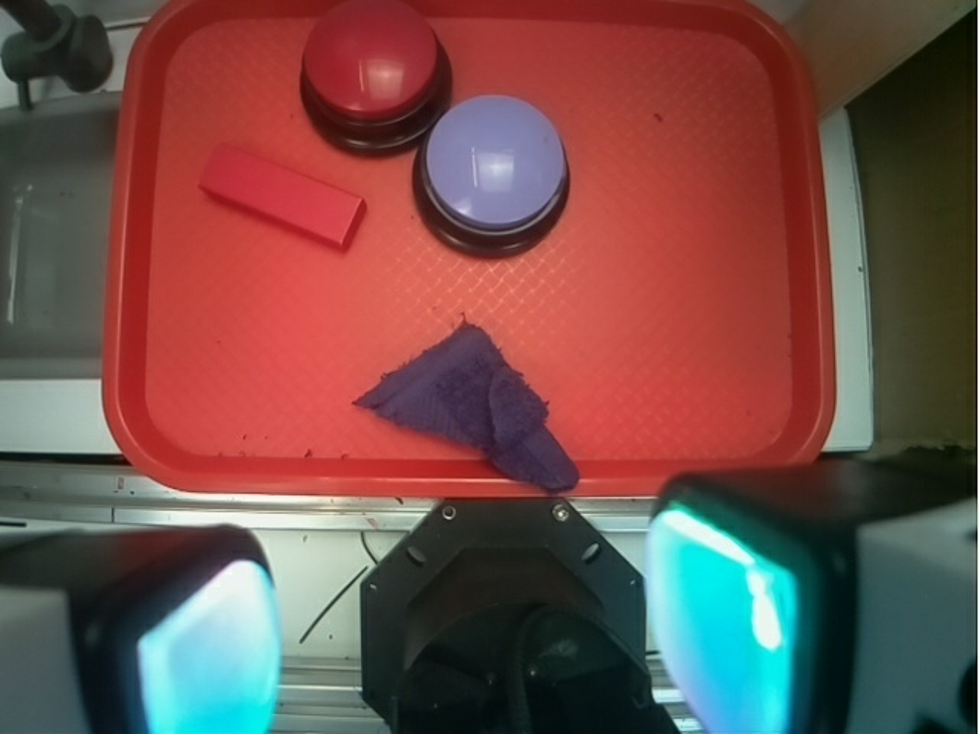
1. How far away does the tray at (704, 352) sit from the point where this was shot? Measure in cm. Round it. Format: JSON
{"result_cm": 28}
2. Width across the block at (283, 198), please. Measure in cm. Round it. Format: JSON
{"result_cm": 3}
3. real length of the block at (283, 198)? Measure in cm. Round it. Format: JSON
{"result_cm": 9}
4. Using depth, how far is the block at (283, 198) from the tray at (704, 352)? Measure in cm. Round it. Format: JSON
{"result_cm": 25}
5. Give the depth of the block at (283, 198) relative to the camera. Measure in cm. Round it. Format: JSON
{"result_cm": 27}
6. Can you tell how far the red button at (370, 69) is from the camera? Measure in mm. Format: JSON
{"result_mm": 254}
